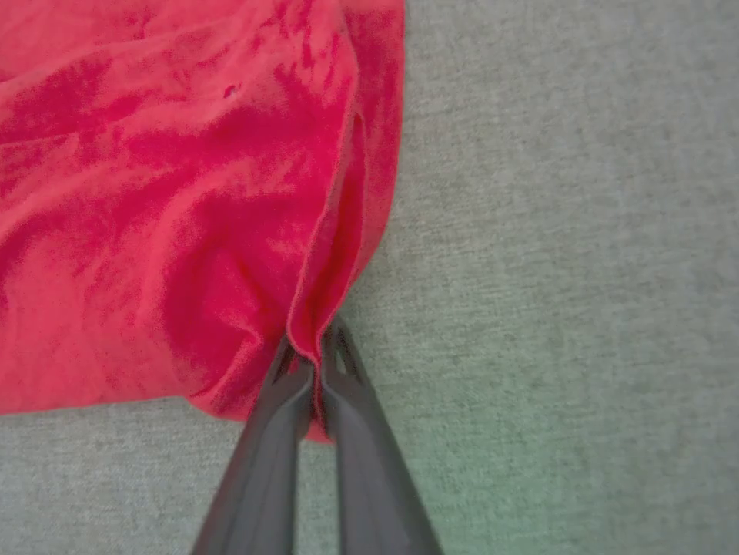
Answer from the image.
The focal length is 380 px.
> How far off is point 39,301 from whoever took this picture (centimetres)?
9.2 cm
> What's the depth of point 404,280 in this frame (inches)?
4.0 in
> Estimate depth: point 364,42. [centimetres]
10.2 cm
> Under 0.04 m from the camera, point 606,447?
Nope
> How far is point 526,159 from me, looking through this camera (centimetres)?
10.4 cm
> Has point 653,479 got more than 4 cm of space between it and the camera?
Yep
